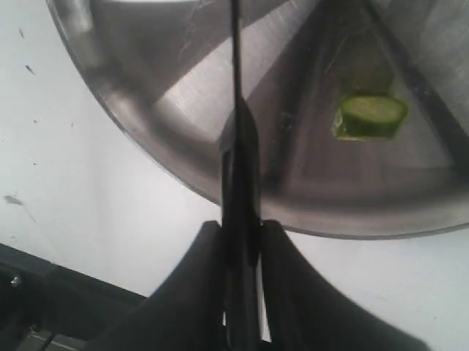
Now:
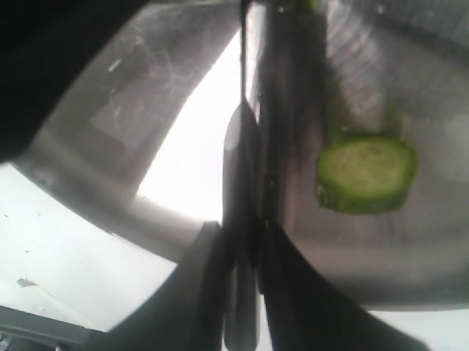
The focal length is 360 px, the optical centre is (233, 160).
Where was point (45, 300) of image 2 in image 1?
[22, 224]
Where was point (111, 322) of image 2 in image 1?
[85, 257]
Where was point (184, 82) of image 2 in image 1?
[262, 25]
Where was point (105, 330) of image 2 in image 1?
[72, 267]
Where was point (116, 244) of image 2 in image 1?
[134, 166]
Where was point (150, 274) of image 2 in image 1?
[153, 202]
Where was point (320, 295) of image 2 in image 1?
on the gripper
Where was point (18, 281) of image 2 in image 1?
[5, 197]
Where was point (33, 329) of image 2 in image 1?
out of view
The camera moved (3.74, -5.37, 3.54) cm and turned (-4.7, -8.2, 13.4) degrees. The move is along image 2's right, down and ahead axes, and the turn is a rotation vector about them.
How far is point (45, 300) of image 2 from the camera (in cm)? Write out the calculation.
Same point in image 1: (22, 224)
Lens distortion: small
Corrected for the turn = (22, 224) rotated by (4.7, 8.2, -13.4) degrees = (104, 228)
Parallax in y = 228 - 300 = -72 px
Pixels from centre = 228 - 160 = 68 px
Depth = (focal length * move down - pixels from centre * move ahead) / parallax = (360 * (-5.37) - 68 * 3.54) / (-72) = (-1933.2 - 240.72) / (-72) = -2173.92 / (-72) = 30.2 cm
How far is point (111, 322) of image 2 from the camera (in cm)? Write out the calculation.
Same point in image 1: (85, 257)
Lens distortion: small
Corrected for the turn = (85, 257) rotated by (4.7, 8.2, -13.4) degrees = (165, 247)
Parallax in y = 247 - 322 = -75 px
Pixels from centre = 247 - 160 = 87 px
Depth = (focal length * move down - pixels from centre * move ahead) / parallax = (360 * (-5.37) - 87 * 3.54) / (-75) = (-1933.2 - 307.98) / (-75) = -2241.18 / (-75) = 29.9 cm
